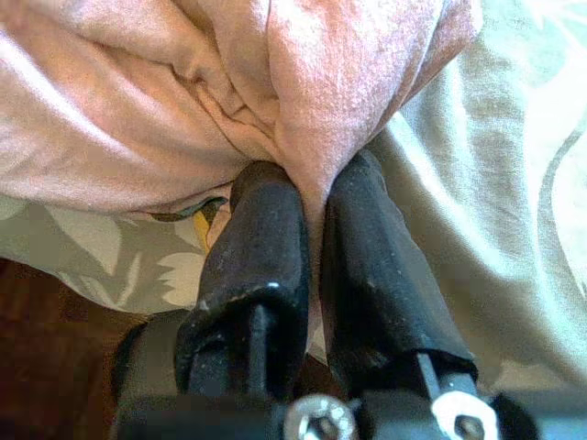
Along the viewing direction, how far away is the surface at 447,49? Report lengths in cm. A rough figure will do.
Around 7cm
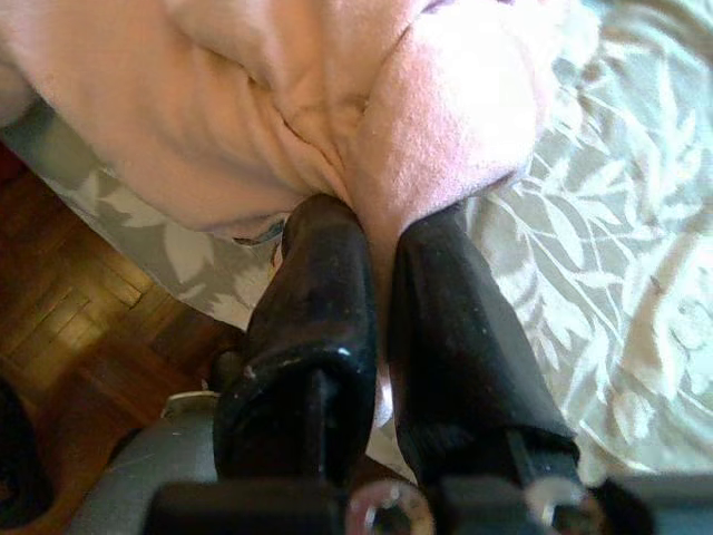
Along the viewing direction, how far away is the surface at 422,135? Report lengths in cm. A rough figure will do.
Around 7cm
